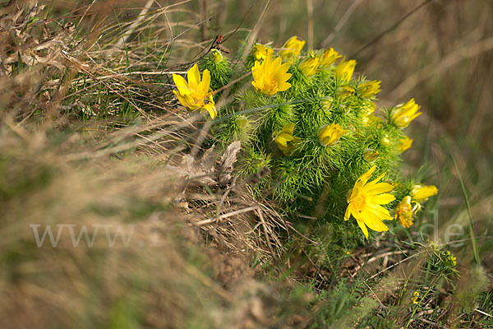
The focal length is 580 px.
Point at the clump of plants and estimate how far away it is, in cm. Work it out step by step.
Location: (311, 135)
Endpoints: (203, 58), (420, 209)
Apparent size = √((420 − 203)² + (209 − 58)²) = 264 px
True size ≈ 22.2 cm
Depth = focal length × true size / apparent size = 580 × 22.2 / 264 = 48.8 cm
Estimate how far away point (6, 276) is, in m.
0.340
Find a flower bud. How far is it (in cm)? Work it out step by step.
Location: (422, 192)
Endpoints: (409, 193), (437, 190)
Apparent size = √((437 − 409)² + (193 − 190)²) = 28 px
True size ≈ 2.4 cm
Depth = focal length × true size / apparent size = 580 × 2.4 / 28 = 49.7 cm
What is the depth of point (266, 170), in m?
0.478
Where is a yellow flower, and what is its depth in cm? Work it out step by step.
Location: (370, 202)
Endpoints: (367, 238), (371, 167)
Apparent size = √((371 − 367)² + (238 − 167)²) = 71 px
True size ≈ 5.7 cm
Depth = focal length × true size / apparent size = 580 × 5.7 / 71 = 46.6 cm
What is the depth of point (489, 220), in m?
0.633
